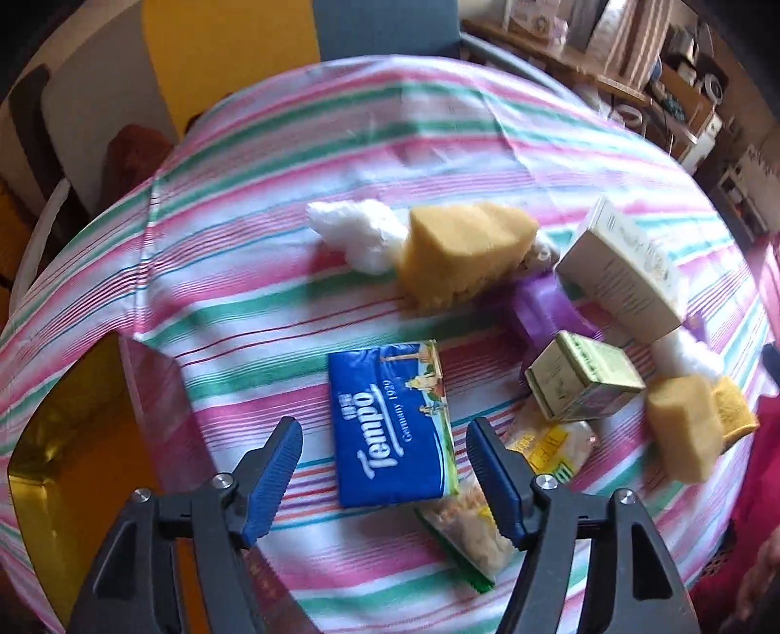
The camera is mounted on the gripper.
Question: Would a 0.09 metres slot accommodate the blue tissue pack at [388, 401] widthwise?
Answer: yes

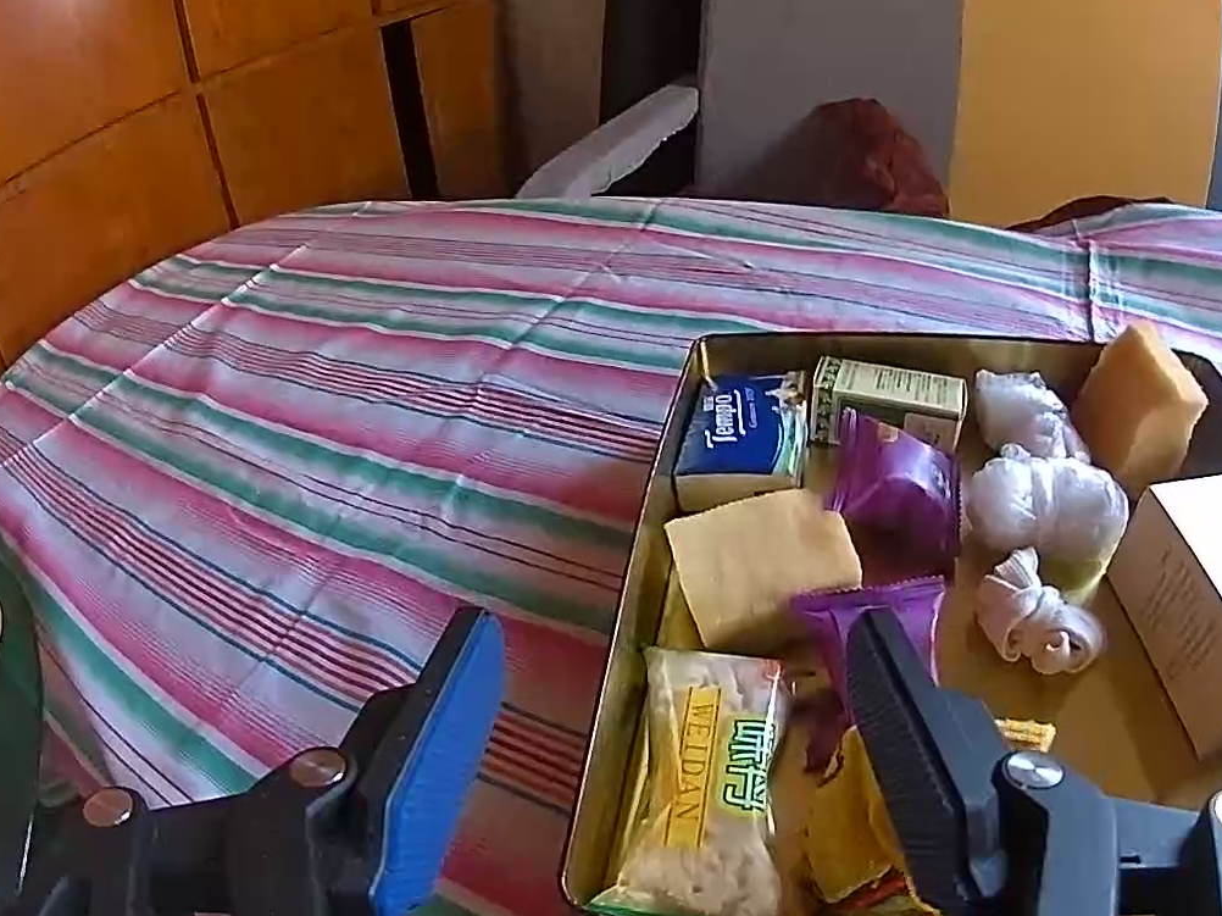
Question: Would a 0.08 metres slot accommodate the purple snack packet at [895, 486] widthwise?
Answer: yes

